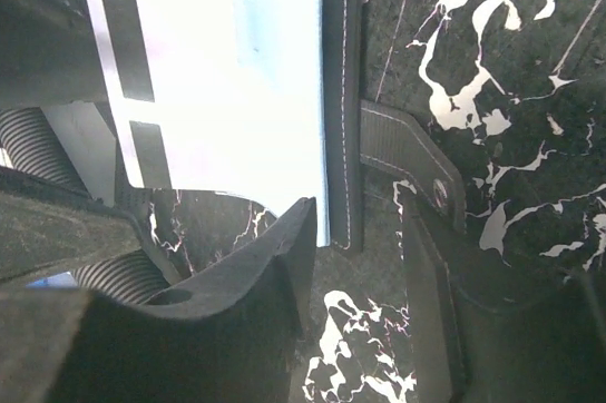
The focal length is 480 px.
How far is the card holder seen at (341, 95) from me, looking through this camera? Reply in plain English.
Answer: Along the camera's viewing axis, the card holder seen at (341, 95) is 0.156 meters out.
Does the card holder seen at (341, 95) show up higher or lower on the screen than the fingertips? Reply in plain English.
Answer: The card holder seen at (341, 95) is higher in the image.
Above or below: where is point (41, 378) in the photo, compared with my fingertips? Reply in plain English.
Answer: In the photo, point (41, 378) is below the fingertips.
